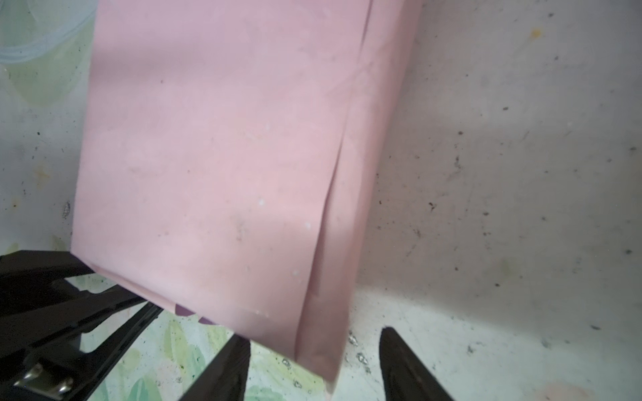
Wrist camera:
1. From the camera, how far is the surface at <243, 367>? No need to be exact.
8 cm
2. What's the z-distance of the surface at <171, 158> from the camera? No need to be exact.
10 cm
3. What distance separates the paper located at <222, 156> from the surface at <482, 236>? No need to be exact.
14 cm
4. does the paper located at <222, 156> sit closer to the lens than the surface at <482, 236> does
yes
5. From the camera, how far is the surface at <57, 41>? No need to be exact.
24 cm
6. Find out if the surface at <219, 89> is farther than 4 cm from the camera
yes
7. How much distance lies between the surface at <246, 216> and the surface at <219, 89>, point to point? No need to be exact.
5 cm
